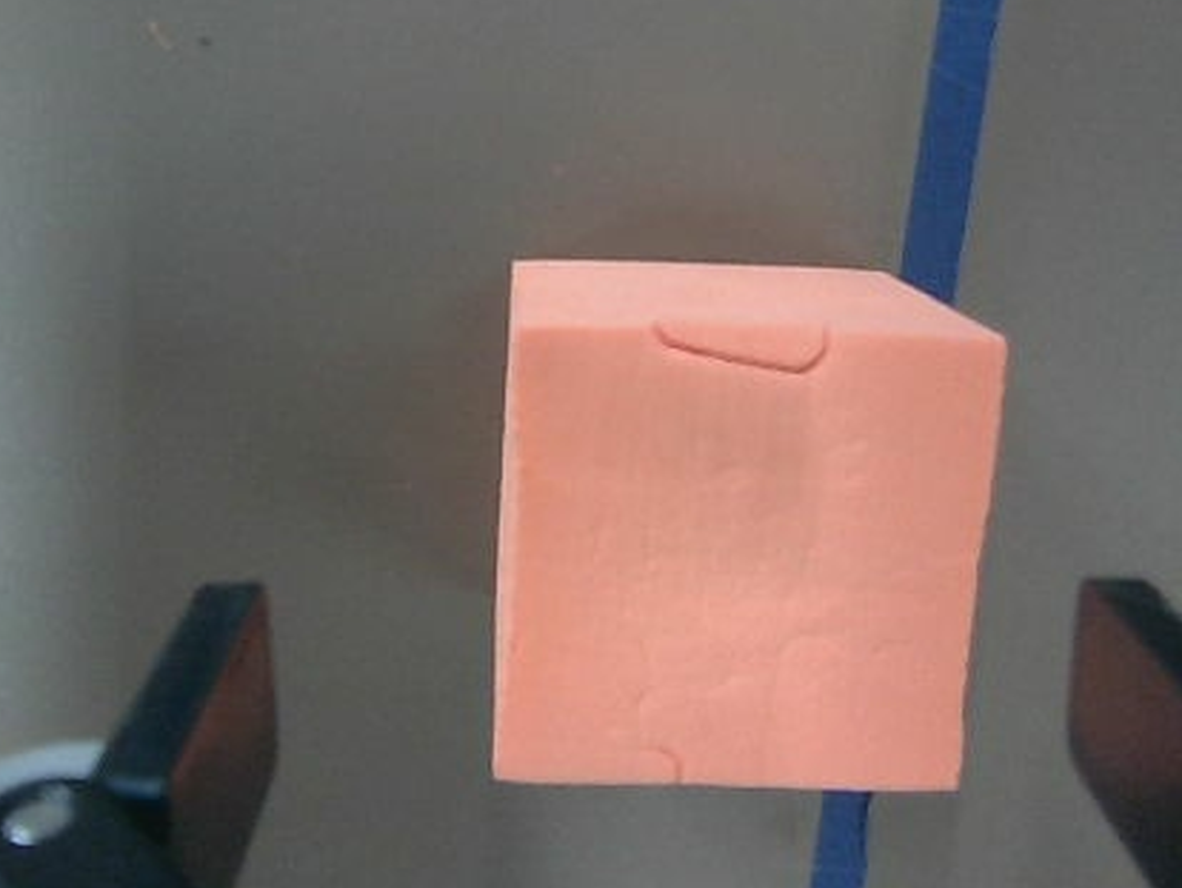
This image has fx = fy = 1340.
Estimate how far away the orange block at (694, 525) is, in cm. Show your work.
Physical size: about 6.0 cm
Edges: (500, 518), (979, 537)
Size in the image = sqrt((979 - 500)^2 + (537 - 518)^2) = 479 px
Depth = focal length * physical size / size in the image = 1340 * 6.0 / 479 = 16.8 cm
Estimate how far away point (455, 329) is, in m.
0.223
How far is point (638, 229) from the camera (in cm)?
22.0
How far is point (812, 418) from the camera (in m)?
0.164
